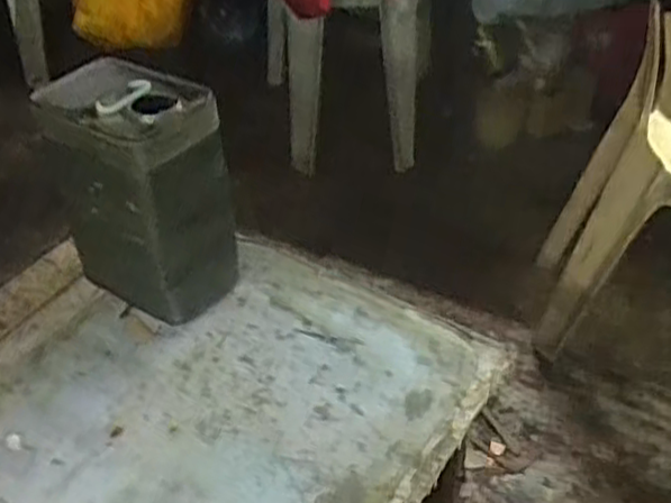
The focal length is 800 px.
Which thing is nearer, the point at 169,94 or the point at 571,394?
the point at 169,94

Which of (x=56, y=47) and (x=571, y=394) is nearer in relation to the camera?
(x=571, y=394)

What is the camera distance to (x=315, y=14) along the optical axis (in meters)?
1.52

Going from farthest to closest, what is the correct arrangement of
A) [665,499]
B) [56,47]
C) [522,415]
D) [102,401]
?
[56,47] > [522,415] > [665,499] > [102,401]

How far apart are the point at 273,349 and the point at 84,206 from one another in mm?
238

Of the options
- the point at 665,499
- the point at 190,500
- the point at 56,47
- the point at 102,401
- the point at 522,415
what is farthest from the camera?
the point at 56,47

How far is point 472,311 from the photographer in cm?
147.9

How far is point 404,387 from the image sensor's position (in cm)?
78.0

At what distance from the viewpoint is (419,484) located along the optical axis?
2.308ft

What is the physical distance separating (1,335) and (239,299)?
0.834 feet

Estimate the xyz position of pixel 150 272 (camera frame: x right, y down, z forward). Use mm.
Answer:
(-186, 21, 802)

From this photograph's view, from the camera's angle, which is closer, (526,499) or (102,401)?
(102,401)

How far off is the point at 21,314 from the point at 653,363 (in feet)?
3.33

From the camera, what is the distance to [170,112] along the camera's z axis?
73.4 centimetres

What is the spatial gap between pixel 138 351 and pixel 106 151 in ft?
0.71

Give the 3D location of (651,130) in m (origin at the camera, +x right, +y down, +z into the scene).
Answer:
(0.468, -0.179, 1.202)

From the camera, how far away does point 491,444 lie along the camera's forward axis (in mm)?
1270

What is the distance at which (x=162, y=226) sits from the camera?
0.77 m

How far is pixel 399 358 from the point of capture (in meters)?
0.81

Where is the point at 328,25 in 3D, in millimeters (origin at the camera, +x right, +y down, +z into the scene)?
(-13, -425, 1510)

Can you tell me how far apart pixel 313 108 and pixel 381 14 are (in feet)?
0.85

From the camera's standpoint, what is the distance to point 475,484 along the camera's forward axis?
3.990 feet

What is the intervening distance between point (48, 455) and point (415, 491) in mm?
332
